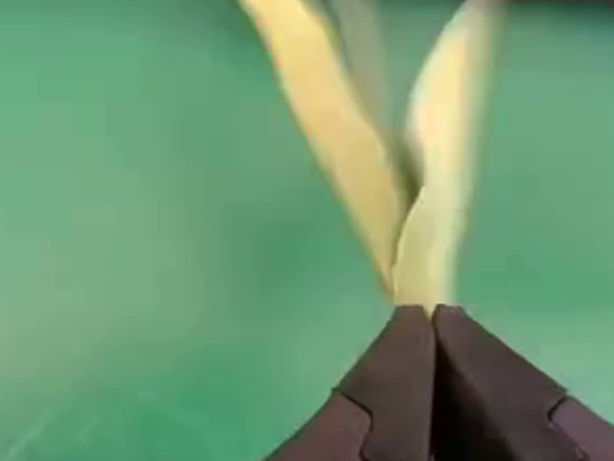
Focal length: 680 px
* **the spot at pixel (x=202, y=156) distance from lens:** 191 millimetres
* **the spot at pixel (x=61, y=336) depth estimate:** 175 millimetres
* **range to the spot at pixel (x=193, y=32):** 196 millimetres
